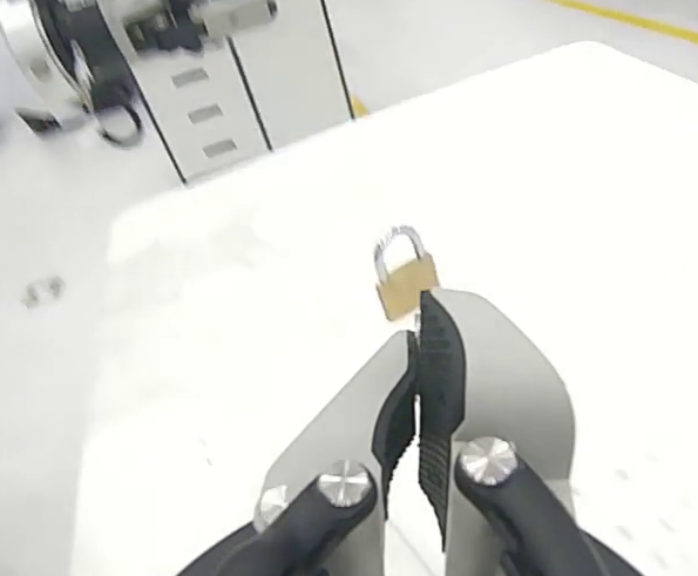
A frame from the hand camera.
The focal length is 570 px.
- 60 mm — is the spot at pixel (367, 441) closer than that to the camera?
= No.
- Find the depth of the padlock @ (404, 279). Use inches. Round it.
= 15
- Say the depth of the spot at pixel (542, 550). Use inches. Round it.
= 3
